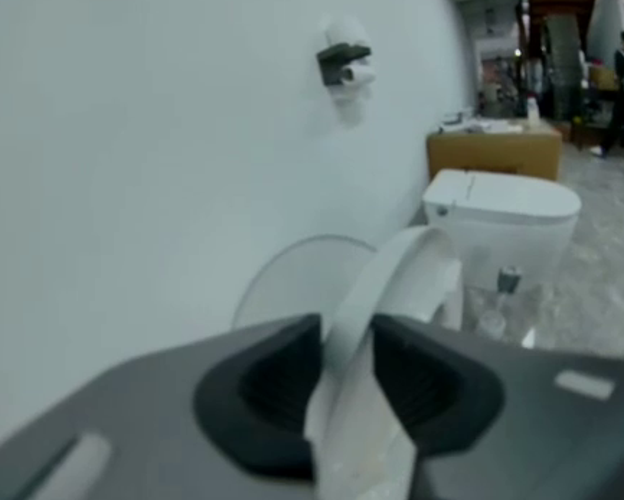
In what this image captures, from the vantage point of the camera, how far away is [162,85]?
0.907 feet

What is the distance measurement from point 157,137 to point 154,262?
215 millimetres

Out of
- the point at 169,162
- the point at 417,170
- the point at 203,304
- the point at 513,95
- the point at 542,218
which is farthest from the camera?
the point at 513,95

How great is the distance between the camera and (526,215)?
0.543 m

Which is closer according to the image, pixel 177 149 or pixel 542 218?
pixel 177 149

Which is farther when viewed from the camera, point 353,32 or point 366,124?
point 366,124

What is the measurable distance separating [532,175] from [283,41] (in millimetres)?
1351

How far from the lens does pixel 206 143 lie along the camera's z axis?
0.364 meters

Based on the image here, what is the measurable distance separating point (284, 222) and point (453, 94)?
2.340 meters

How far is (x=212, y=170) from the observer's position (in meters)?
0.387

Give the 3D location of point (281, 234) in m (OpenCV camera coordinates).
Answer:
(-0.075, -0.038, 0.539)

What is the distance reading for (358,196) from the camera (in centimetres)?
72.5

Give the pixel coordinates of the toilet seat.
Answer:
(402, 281)

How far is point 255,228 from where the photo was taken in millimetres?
485

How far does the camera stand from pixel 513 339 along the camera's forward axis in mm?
656

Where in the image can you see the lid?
(280, 281)

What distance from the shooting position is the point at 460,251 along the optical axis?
827 mm

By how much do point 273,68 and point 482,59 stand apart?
18.307ft

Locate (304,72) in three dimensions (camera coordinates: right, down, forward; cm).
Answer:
(-3.3, -45.5, 45.2)
